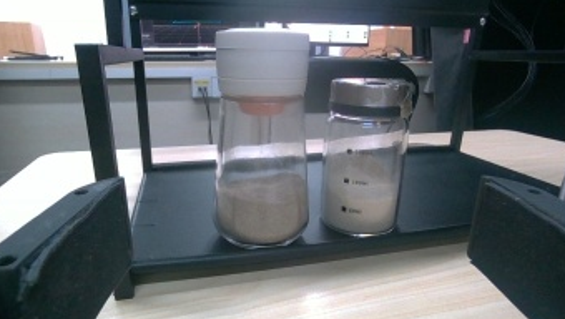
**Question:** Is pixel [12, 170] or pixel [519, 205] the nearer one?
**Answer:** It looks like pixel [519, 205] is nearer.

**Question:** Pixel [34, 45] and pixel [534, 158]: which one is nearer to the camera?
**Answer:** It looks like pixel [534, 158] is nearer.

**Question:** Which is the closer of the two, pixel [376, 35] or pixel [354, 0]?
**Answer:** I'd say pixel [354, 0].

